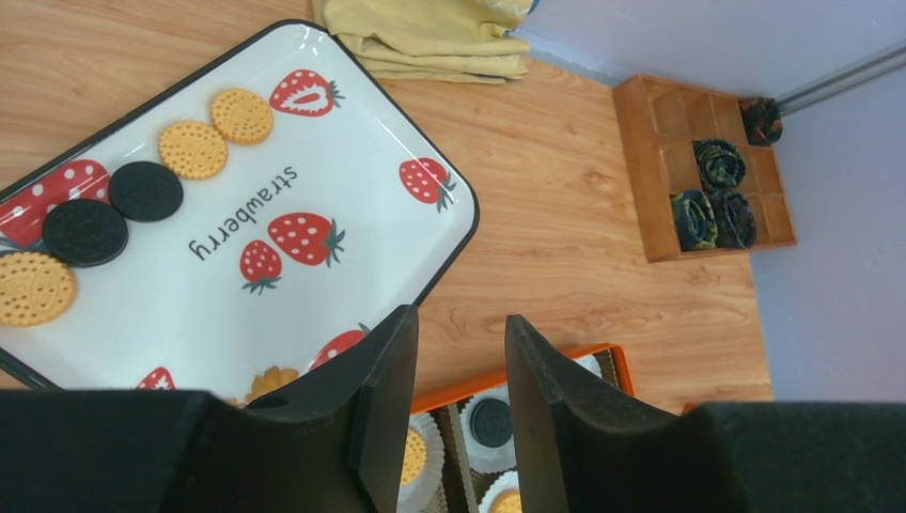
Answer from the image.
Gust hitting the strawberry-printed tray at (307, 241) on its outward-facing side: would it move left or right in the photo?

right

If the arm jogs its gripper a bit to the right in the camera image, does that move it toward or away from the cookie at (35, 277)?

away from

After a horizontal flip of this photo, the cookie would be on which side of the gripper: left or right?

right

